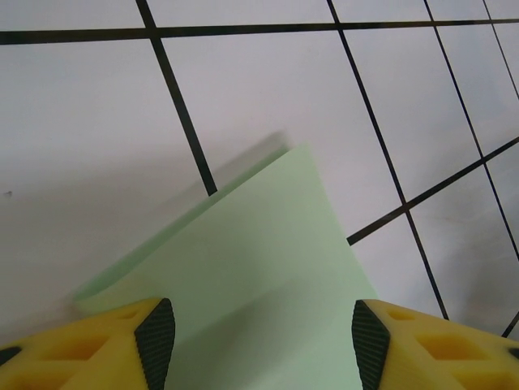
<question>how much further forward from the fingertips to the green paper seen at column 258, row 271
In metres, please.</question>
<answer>0.023 metres.</answer>
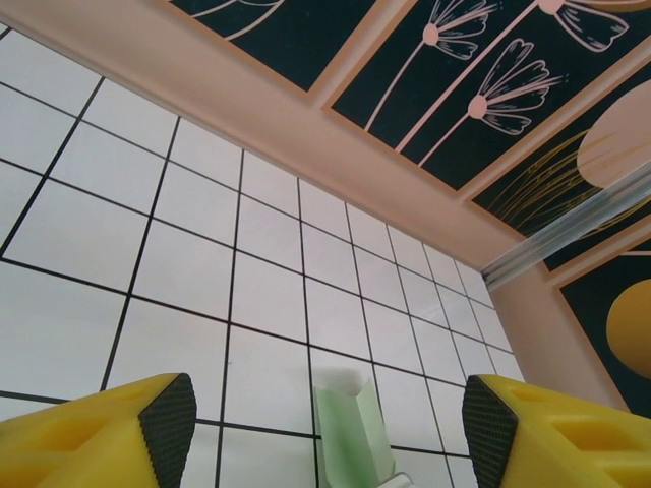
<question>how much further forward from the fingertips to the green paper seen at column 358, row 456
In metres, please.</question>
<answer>0.205 metres.</answer>
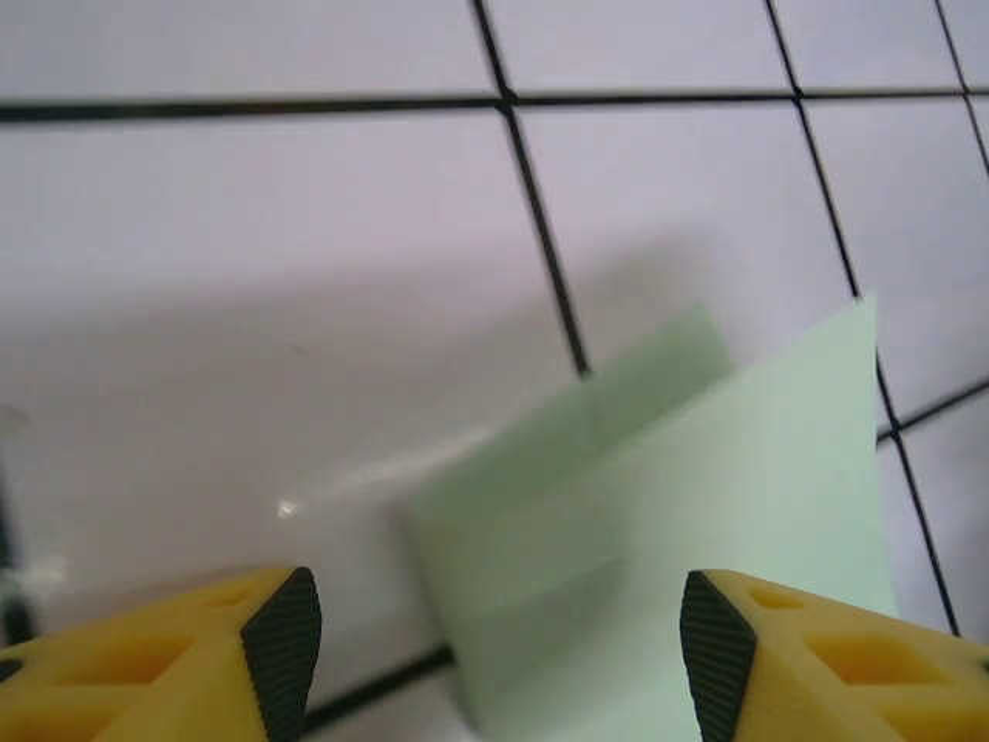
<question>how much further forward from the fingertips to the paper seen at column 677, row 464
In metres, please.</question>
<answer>0.043 metres.</answer>
